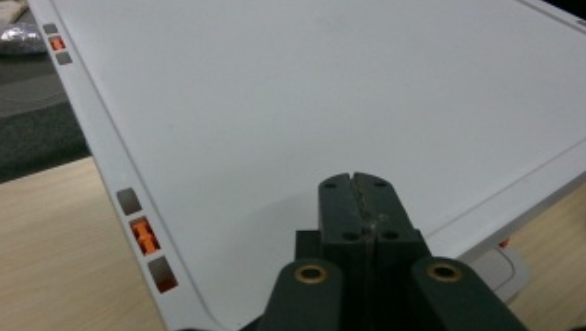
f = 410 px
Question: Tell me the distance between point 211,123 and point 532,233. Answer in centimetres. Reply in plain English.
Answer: It comes to 30.0 centimeters.

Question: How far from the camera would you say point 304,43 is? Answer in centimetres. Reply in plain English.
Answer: Around 18.5 centimeters.

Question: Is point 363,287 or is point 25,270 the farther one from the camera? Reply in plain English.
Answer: Point 25,270 lies farther out.

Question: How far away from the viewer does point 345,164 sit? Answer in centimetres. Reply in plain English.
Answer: The camera is 12.0 centimeters from point 345,164.

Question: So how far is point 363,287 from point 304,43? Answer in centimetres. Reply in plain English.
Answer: Roughly 13.4 centimeters.

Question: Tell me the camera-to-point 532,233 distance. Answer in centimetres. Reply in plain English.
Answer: I'd estimate 32.1 centimeters.

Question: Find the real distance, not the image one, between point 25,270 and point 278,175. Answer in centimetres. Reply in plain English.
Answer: Straight line: 26.1 centimeters.

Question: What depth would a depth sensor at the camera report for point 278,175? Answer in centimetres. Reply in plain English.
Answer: Approximately 11.4 centimeters.

